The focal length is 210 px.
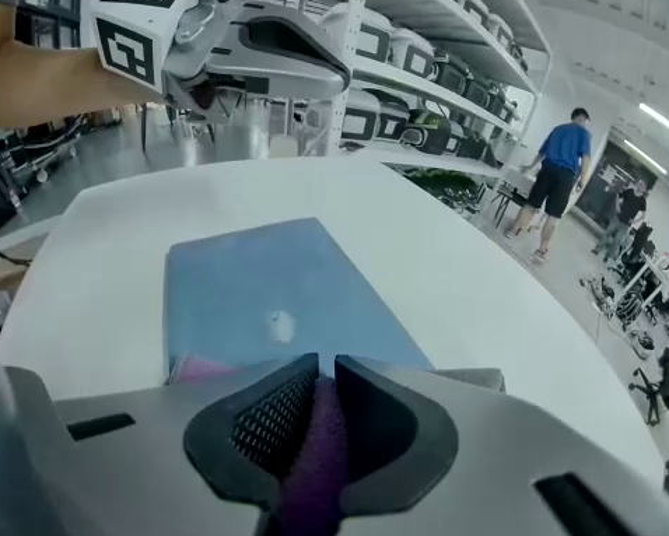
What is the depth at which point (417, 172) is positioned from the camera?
1.520 meters

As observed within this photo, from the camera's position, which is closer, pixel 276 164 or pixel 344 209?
pixel 344 209

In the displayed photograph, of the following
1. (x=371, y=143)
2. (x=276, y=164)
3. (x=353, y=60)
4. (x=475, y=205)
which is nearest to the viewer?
(x=276, y=164)

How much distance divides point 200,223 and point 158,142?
2.770 metres

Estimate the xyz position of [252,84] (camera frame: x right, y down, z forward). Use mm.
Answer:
(-60, -135, 117)

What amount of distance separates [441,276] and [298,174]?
0.840 feet

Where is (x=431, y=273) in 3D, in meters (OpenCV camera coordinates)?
(0.098, 0.006, 0.204)

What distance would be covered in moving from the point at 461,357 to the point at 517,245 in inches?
104.46

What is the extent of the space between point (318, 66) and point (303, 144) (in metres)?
1.001

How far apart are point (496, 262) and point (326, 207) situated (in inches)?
9.16

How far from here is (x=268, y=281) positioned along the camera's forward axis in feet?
0.500

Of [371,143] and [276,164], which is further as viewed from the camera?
[371,143]

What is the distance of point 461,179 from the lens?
1.727m

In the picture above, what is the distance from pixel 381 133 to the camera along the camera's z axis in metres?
1.062

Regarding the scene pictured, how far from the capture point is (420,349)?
0.136 m

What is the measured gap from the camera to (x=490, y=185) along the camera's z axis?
6.026 ft

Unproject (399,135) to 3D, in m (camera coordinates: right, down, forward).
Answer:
(0.405, -0.803, 1.119)

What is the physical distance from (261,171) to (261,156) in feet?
6.039

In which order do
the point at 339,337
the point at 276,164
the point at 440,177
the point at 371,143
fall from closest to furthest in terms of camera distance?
the point at 339,337
the point at 276,164
the point at 371,143
the point at 440,177

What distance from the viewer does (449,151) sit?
1.347 m

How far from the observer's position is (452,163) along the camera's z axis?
123.3 cm

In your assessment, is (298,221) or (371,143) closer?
(298,221)

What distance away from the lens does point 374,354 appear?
0.127 metres
